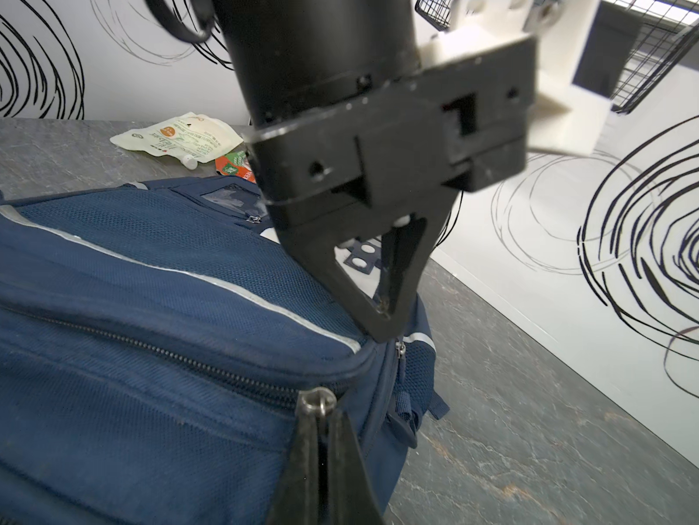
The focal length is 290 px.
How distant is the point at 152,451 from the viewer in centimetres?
9.4

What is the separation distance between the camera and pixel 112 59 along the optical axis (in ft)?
1.614

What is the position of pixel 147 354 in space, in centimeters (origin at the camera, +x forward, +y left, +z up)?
(10.6, 7.8, -3.3)

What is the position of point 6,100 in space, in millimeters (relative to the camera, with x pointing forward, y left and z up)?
(414, 550, 244)

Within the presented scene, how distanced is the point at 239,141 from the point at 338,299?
0.595 meters

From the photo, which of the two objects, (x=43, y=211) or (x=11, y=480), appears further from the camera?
(x=43, y=211)

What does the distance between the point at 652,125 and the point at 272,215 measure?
586mm

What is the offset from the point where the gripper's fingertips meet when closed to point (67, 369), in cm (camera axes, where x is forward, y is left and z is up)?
(0.6, 9.5, 1.2)

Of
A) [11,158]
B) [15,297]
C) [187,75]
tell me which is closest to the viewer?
[15,297]

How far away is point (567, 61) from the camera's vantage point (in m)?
0.104

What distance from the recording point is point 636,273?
48.9cm

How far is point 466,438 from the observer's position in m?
0.336

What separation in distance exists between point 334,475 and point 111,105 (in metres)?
0.732

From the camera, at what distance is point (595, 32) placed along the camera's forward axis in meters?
0.103

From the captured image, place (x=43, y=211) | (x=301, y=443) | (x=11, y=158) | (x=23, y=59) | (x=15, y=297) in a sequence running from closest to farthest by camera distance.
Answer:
(x=301, y=443), (x=15, y=297), (x=43, y=211), (x=11, y=158), (x=23, y=59)

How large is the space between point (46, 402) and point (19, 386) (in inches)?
0.49

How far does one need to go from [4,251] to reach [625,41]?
277mm

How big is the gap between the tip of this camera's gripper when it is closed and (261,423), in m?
0.023

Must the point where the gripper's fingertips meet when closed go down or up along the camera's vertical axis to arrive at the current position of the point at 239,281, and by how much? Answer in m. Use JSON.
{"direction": "up", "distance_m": 0.040}

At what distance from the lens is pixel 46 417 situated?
9.3 cm

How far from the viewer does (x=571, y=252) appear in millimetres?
527

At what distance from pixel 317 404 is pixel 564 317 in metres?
0.604

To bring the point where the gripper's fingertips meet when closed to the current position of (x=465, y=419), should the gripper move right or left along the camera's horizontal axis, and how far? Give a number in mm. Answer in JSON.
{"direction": "right", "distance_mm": 142}

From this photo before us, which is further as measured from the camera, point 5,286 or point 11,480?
point 5,286

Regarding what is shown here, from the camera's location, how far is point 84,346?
10.5 cm

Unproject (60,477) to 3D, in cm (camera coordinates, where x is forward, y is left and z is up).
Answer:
(8.7, 9.5, -6.6)

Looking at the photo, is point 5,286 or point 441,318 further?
point 441,318
